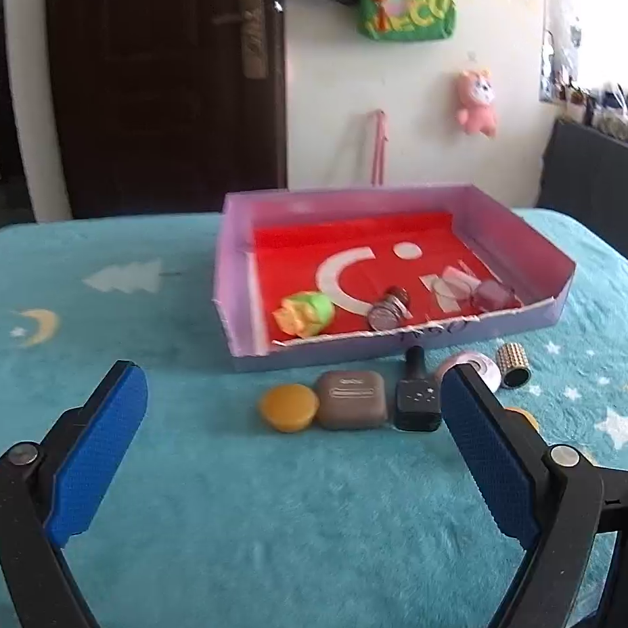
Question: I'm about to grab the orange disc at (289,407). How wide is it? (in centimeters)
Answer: Around 4.0cm

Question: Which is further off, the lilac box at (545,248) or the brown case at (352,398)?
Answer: The lilac box

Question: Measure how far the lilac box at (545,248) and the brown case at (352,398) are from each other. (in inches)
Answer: Around 9.9in

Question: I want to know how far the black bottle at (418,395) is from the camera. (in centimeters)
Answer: Around 26.2cm

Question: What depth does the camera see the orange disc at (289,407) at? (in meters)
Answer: Around 0.264m

